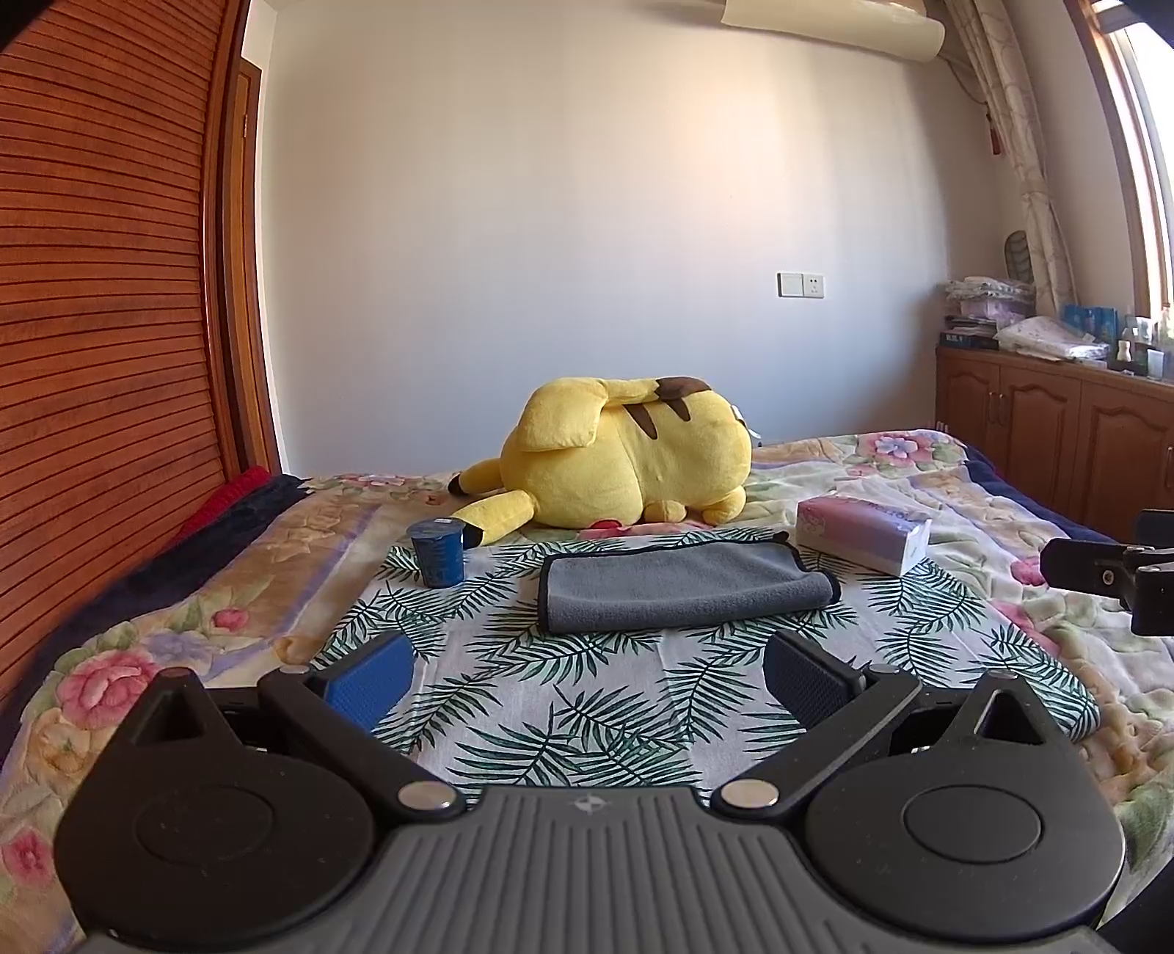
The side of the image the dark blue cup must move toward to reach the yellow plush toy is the right.
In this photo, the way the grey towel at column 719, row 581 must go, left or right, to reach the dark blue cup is left.
